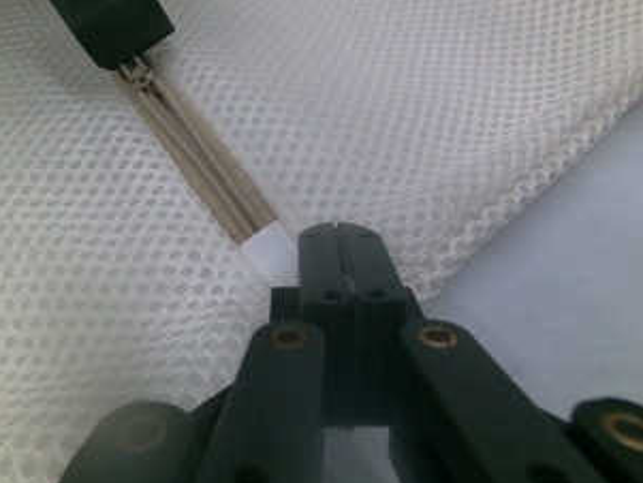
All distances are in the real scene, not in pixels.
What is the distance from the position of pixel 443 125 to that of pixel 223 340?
8.0 centimetres

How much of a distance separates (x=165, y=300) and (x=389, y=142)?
0.216ft

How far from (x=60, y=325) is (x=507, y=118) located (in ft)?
0.383

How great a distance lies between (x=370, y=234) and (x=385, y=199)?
17 millimetres

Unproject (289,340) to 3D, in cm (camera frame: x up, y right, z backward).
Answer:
(-1.4, -0.5, -6.6)

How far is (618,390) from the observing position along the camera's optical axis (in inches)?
4.02

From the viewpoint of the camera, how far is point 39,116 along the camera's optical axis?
114 mm

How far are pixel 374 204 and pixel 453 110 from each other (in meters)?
0.044

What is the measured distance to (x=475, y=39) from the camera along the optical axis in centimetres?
15.0

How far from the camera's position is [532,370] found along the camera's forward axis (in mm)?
105

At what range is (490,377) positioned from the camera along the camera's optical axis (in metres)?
0.059

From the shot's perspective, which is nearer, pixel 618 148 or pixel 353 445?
pixel 353 445

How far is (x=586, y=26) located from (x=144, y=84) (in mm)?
135

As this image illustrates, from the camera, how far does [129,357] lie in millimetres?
83

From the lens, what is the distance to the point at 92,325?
3.34 inches

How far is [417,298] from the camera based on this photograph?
0.310 feet

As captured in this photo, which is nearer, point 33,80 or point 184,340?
point 184,340

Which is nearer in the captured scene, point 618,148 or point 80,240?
point 80,240

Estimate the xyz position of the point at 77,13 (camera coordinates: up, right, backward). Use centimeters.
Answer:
(5.0, -5.3, -9.7)

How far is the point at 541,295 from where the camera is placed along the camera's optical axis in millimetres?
115

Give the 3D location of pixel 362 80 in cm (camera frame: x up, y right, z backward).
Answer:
(5.0, 1.2, -14.3)
